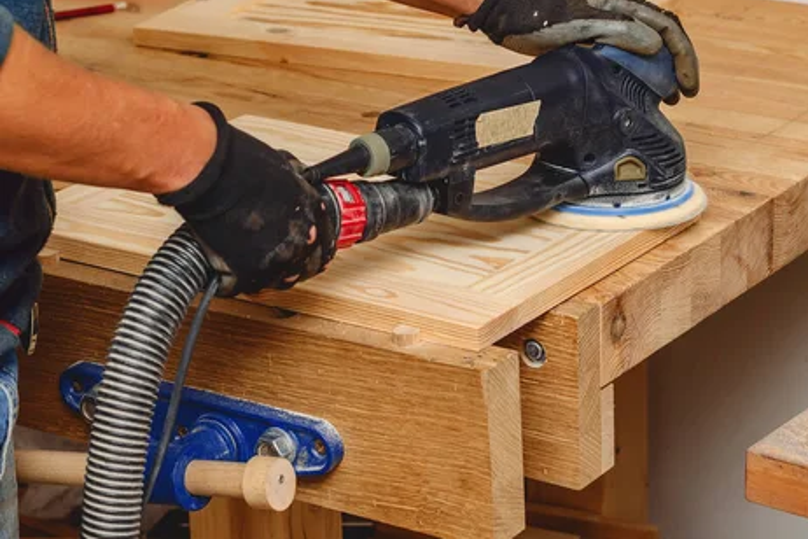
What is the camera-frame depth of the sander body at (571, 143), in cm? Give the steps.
Edges: (303, 173), (686, 150)
Actual span across the line of sight: about 33.4 cm
Span in pixels = sqrt((686 - 303)^2 + (173 - 150)^2) = 384 px
Focal length: about 3150 px
Distance from the camera = focal length * actual span / span in pixels = 3150 * 33.4 / 384 = 274.0 cm
